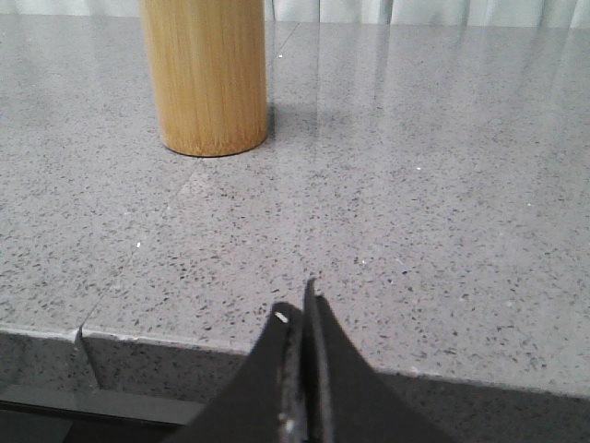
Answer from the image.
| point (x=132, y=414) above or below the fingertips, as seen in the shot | below |
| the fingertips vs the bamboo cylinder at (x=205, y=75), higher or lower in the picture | lower |
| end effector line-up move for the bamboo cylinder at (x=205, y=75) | 5.9 cm to the left and 5.0 cm up |
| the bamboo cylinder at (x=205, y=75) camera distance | 28.6 cm |
